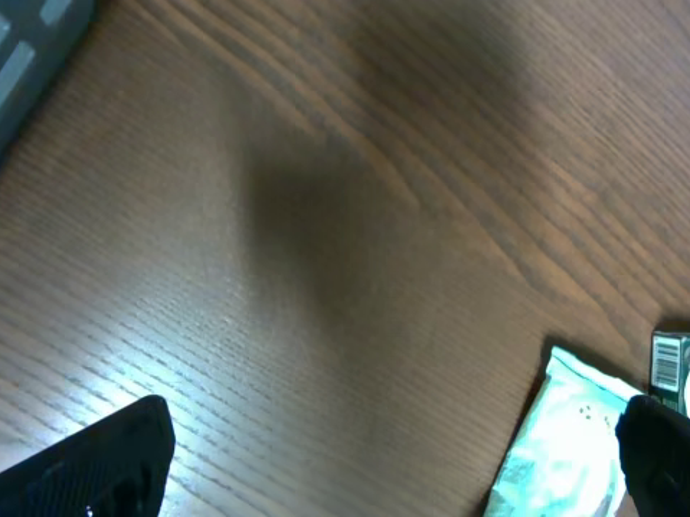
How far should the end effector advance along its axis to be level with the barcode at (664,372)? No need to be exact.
roughly 15 centimetres
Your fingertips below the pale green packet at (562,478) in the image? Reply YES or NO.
NO
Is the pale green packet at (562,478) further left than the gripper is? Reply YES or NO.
NO
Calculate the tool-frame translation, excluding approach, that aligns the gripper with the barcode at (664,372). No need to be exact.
right: 16 centimetres and down: 11 centimetres
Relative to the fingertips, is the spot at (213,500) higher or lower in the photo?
lower
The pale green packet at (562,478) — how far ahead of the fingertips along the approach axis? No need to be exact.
roughly 9 centimetres
